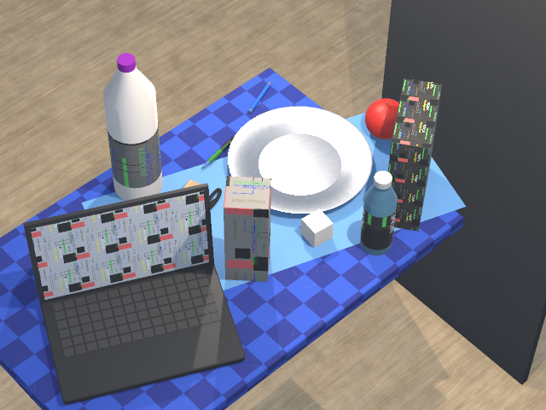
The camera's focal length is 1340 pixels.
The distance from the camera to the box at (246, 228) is 2.19 meters.
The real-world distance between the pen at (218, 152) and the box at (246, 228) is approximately 0.32 meters.
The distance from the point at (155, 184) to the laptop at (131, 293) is 0.23 meters.
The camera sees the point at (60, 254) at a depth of 2.18 meters.
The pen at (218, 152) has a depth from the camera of 2.48 meters.
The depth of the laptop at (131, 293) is 2.26 meters.
